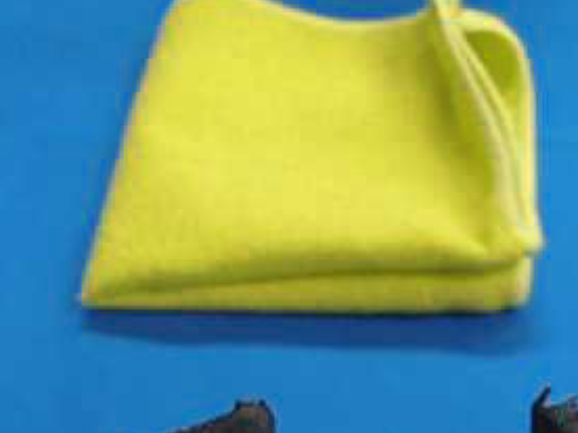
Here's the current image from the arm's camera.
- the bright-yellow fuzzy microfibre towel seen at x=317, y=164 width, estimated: 14 centimeters.
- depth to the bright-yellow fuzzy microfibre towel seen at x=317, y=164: 43 centimeters.
